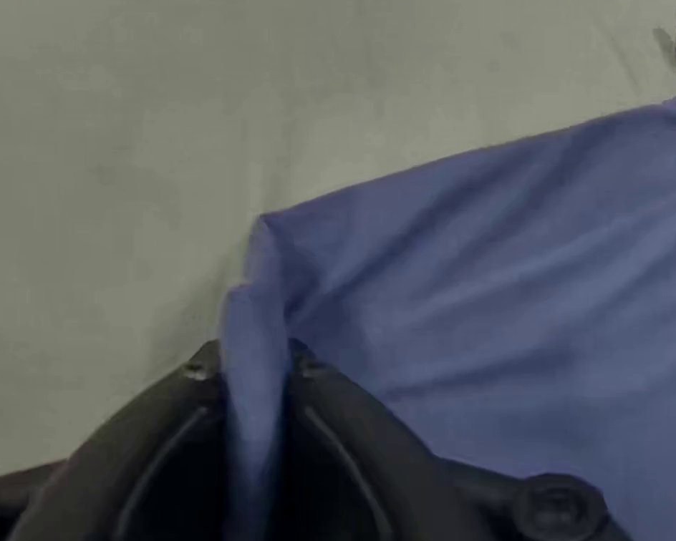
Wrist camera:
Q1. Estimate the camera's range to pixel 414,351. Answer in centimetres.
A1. Approx. 16.0 centimetres

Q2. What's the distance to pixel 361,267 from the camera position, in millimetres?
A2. Approx. 144 millimetres

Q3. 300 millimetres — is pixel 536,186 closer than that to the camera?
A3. Yes

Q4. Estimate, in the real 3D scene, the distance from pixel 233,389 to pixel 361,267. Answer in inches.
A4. Approx. 2.6 inches

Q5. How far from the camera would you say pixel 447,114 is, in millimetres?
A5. Approx. 155 millimetres

